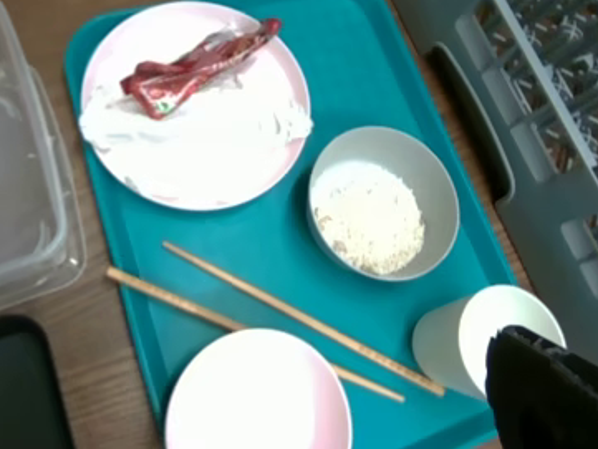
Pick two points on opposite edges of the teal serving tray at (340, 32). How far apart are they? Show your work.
Real size ≈ 26.5 cm
Edges: (178, 293), (460, 162)
Size in the image = √((460 − 178)² + (293 − 162)²) = 311 px
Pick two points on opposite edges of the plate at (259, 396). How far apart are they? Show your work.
Real size ≈ 11.0 cm
Edges: (174, 391), (342, 391)
Size in the image = 342 − 174 = 168 px
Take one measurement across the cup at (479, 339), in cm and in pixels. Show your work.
Real size ≈ 9.3 cm
Edges: (428, 374), (538, 300)
Size in the image = √((538 − 428)² + (374 − 300)²) = 133 px
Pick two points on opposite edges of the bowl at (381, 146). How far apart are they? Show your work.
Real size ≈ 11.8 cm
Edges: (311, 179), (457, 228)
Size in the image = √((457 − 311)² + (228 − 179)²) = 154 px
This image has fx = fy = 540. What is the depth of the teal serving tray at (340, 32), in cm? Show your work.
Distance from the camera = focal length × real size ÷ size in the image = 540 × 26.5 ÷ 311 = 46.0 cm
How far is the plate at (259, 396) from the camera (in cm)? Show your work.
Distance from the camera = focal length × real size ÷ size in the image = 540 × 11.0 ÷ 168 = 35.4 cm
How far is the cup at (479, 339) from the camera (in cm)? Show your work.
Distance from the camera = focal length × real size ÷ size in the image = 540 × 9.3 ÷ 133 = 37.8 cm
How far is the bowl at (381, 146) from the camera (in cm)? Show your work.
Distance from the camera = focal length × real size ÷ size in the image = 540 × 11.8 ÷ 154 = 41.4 cm
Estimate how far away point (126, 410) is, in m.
0.374
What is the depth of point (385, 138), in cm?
43.2
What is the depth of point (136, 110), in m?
0.404
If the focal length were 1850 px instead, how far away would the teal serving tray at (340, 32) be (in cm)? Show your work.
Distance from the camera = focal length × real size ÷ size in the image = 1850 × 26.5 ÷ 311 = 157.6 cm
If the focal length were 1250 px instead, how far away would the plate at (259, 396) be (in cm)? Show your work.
Distance from the camera = focal length × real size ÷ size in the image = 1250 × 11.0 ÷ 168 = 81.8 cm
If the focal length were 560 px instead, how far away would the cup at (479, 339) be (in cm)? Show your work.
Distance from the camera = focal length × real size ÷ size in the image = 560 × 9.3 ÷ 133 = 39.2 cm
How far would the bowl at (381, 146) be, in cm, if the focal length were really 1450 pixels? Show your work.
Distance from the camera = focal length × real size ÷ size in the image = 1450 × 11.8 ÷ 154 = 111.1 cm
